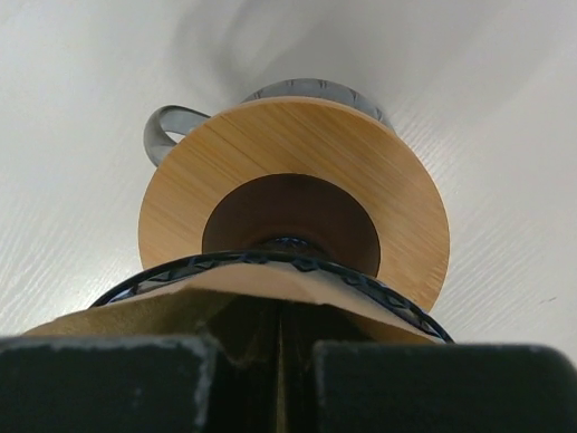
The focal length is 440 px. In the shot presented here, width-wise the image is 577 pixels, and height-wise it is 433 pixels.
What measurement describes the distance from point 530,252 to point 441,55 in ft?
0.458

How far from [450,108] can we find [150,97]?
17.4cm

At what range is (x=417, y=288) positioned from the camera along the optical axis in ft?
0.576

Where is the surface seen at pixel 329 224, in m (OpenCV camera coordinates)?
(0.015, 0.003, 0.159)

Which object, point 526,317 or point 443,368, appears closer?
point 443,368

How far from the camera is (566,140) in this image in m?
0.249

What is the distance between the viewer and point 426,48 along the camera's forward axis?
0.767ft

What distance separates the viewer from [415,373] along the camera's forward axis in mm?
32

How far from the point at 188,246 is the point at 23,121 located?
0.561 feet

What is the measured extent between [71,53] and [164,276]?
20.9 cm

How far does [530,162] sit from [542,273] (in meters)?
0.079

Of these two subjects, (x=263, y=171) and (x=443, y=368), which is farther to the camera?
(x=263, y=171)

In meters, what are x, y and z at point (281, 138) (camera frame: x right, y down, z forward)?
(-0.002, -0.027, 0.153)

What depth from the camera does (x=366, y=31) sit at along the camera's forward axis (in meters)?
0.232

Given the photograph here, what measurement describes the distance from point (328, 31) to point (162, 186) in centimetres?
13.3

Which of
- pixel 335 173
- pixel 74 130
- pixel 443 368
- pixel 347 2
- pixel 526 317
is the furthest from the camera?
pixel 526 317

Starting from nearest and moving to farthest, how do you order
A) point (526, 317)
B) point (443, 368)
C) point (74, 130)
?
point (443, 368), point (74, 130), point (526, 317)

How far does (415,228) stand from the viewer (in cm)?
16.4

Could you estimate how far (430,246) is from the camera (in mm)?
167

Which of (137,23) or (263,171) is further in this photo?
(137,23)

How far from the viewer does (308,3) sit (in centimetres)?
22.9

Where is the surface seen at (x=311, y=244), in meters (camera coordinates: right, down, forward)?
(0.008, 0.010, 0.158)

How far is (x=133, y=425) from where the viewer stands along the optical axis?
3.0 centimetres
